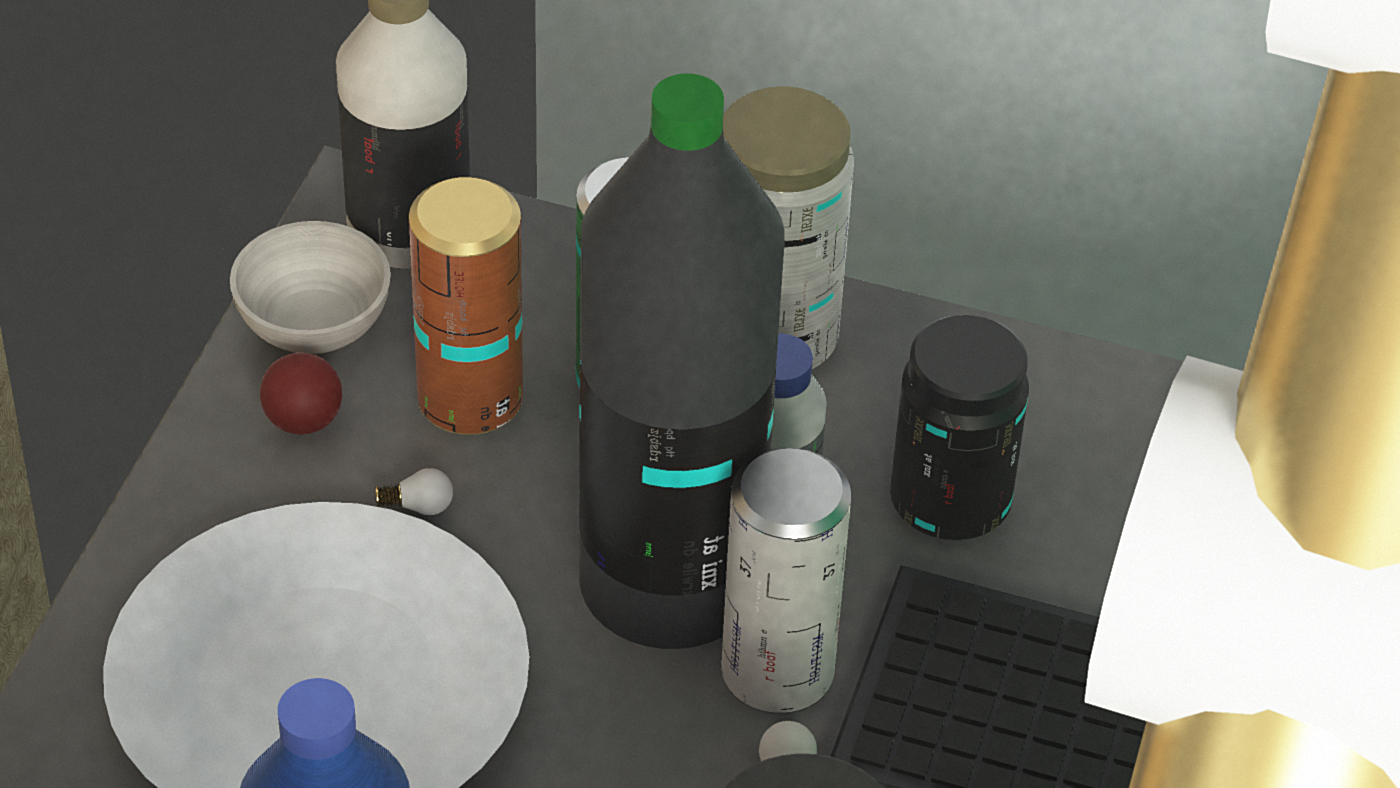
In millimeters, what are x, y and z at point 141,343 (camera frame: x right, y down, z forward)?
(-477, -43, 2847)

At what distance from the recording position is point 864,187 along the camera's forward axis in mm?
2208

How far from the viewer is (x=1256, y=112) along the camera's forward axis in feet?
6.751

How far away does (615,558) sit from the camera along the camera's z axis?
5.061ft

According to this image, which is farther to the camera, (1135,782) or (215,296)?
(215,296)

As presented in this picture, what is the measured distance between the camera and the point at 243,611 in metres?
1.581

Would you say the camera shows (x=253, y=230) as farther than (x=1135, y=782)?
Yes

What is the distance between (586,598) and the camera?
5.218ft

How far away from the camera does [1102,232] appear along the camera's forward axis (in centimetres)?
216.9

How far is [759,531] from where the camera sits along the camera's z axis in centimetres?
145.9

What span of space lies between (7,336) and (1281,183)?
1.222 metres

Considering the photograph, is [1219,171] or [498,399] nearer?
[498,399]

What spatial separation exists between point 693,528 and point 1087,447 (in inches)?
10.05

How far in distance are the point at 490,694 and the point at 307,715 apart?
0.248 m

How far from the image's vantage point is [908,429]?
1586mm

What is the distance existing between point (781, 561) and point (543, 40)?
0.811 metres

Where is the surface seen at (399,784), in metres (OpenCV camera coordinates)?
(-0.121, 0.157, 1.342)

